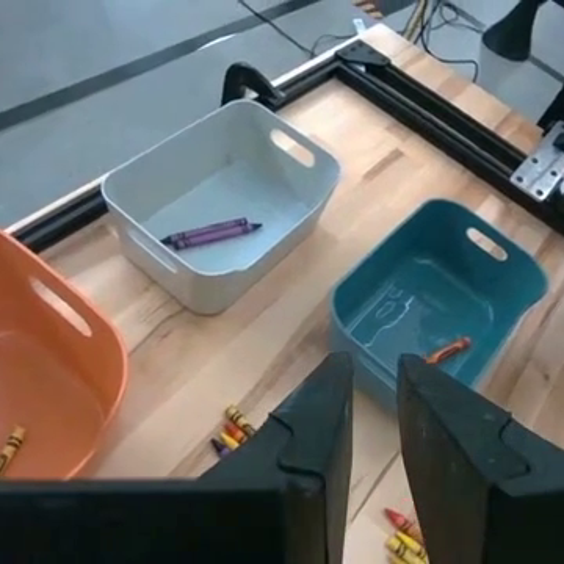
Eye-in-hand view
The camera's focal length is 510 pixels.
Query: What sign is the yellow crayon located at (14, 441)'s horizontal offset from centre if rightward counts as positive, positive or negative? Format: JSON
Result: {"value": "negative"}
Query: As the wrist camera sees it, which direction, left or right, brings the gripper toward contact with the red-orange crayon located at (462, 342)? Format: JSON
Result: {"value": "right"}
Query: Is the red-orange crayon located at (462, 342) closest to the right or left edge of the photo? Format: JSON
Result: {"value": "right"}
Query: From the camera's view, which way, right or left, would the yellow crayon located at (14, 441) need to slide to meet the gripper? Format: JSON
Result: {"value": "right"}
